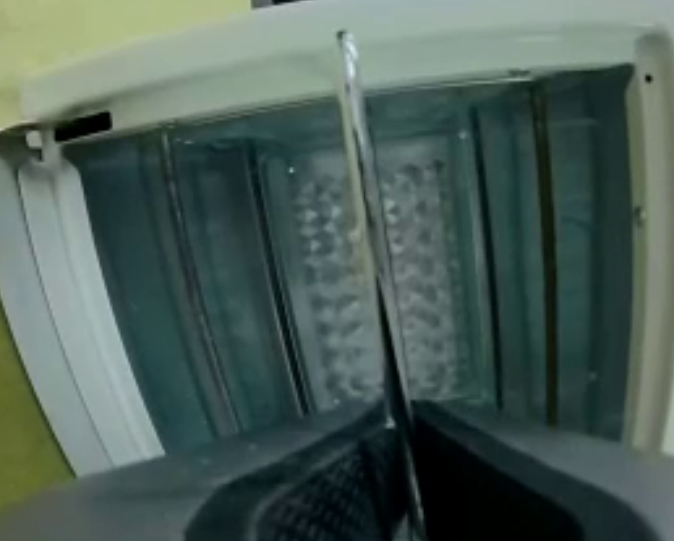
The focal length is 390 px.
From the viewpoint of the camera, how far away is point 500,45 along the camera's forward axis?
102mm

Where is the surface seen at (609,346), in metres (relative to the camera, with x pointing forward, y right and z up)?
(0.156, 0.122, -0.039)

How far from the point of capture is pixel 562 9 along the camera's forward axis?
0.300 feet

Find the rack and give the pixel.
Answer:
(369,239)

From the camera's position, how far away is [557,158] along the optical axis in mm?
162

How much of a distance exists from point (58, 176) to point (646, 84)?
216mm

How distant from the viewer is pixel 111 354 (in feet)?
0.521

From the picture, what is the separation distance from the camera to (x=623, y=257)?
0.136m

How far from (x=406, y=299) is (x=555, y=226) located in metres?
0.232

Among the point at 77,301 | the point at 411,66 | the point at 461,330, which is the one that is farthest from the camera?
the point at 461,330

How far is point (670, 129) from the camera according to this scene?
4.00 inches

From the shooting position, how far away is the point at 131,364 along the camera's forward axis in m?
0.180

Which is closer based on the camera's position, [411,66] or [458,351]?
[411,66]

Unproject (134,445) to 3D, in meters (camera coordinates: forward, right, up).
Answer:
(0.165, -0.089, -0.077)

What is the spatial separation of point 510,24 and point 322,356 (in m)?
0.376

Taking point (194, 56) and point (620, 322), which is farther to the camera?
point (620, 322)

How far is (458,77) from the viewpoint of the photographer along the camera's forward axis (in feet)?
0.381

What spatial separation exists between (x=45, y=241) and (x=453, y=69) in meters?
0.152
